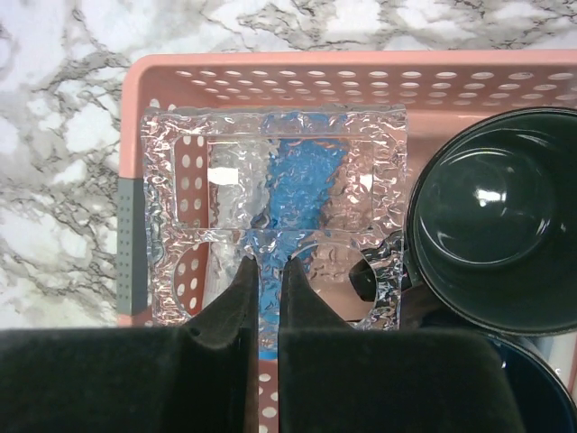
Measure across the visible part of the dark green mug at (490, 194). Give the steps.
True span ~ 8.6 cm
Endpoints: (490, 117), (490, 328)
Span in the image = 328 - 117 = 211 px
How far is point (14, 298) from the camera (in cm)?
34.6
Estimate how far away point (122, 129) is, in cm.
19.1
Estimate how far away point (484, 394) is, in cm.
3.0
